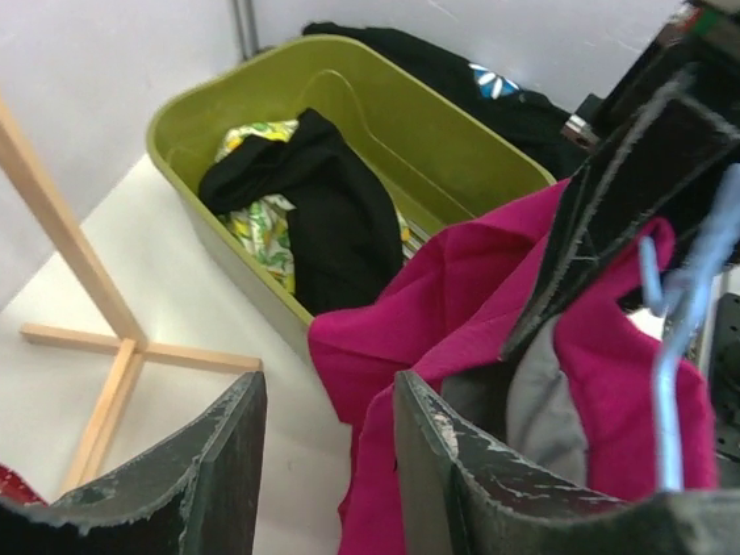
Ignoring sideways offset, the fabric at x=305, y=168 is ahead of the fingertips along the gripper's axis by 38 cm.
To bring the tool in line with the fabric at x=305, y=168, nudge it left.
